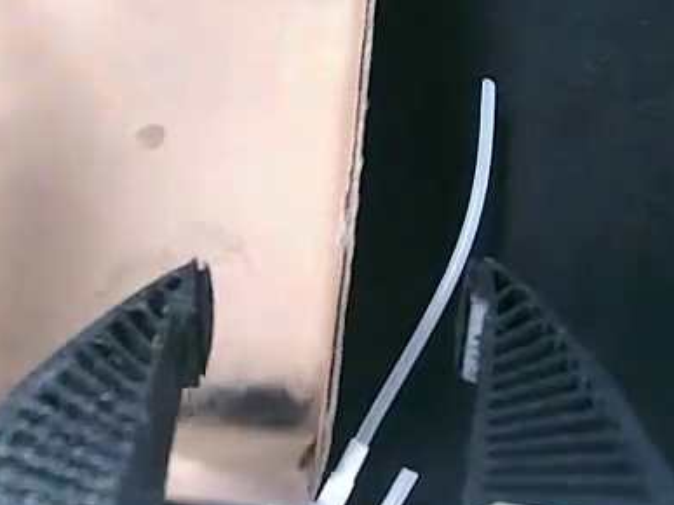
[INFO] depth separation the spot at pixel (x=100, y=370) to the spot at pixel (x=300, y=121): 0.092 metres
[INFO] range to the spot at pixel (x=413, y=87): 0.199 metres
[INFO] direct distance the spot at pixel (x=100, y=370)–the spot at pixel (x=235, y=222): 0.091 metres
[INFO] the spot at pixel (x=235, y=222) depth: 0.193 metres
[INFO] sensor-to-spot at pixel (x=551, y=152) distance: 0.193 metres
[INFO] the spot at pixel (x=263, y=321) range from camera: 0.188 metres
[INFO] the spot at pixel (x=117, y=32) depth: 0.204 metres
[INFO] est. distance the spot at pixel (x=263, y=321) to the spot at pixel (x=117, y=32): 0.087 metres
